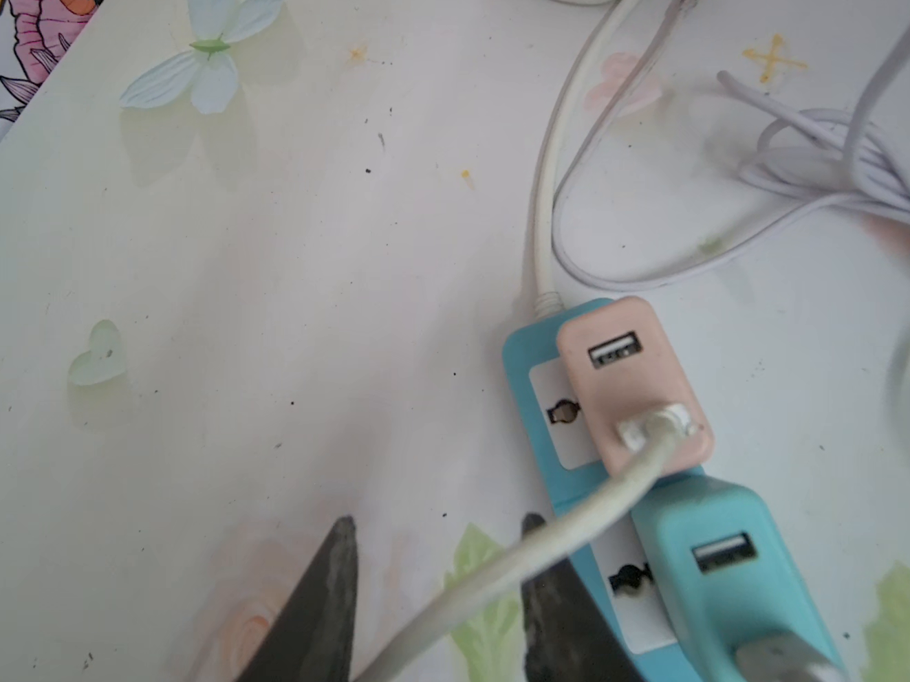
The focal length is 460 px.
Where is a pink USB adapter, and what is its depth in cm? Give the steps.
Pixel: (630, 384)
Edge pixels: (584, 415), (683, 370)
Span in the image = sqrt((683 - 584)**2 + (415 - 370)**2) = 109 px
True span ~ 2.7 cm
Distance from the camera = focal length * true span / span in the image = 460 * 2.7 / 109 = 11.4 cm
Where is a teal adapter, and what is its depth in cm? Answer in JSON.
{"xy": [719, 570], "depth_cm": 10.2}
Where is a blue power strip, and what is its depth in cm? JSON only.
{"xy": [527, 369], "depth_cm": 16.8}
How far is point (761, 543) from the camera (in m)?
0.102
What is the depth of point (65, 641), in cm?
20.3
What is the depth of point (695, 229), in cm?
20.1
